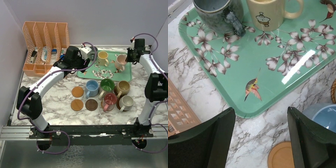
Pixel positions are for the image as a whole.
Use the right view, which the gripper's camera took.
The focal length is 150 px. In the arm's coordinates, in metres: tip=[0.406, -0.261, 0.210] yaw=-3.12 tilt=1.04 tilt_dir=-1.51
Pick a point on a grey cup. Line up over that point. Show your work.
Grey cup: at (217, 13)
Going straight down, the gripper lands at: (269, 113)
Error right in the image ≈ -0.092 m
Error up in the image ≈ 0.188 m
Image right, in the arm's axes = (cos(yaw), sin(yaw)) = (cos(-3.12), sin(-3.12)) = (-1.000, -0.022)
Image up, in the arm's axes = (-sin(yaw), cos(yaw)) = (0.022, -1.000)
Move = error right * image right + error up * image up = -0.092 * (-1.000, -0.022) + 0.188 * (0.022, -1.000) = (0.096, -0.186) m
New position = tip + move = (0.406, -0.261) + (0.096, -0.186) = (0.502, -0.447) m
Length of the move = sqrt(0.096^2 + (-0.186)^2) = 0.209 m
Lined up already (within 0.02 m)? 0.209 >= 0.02, so no
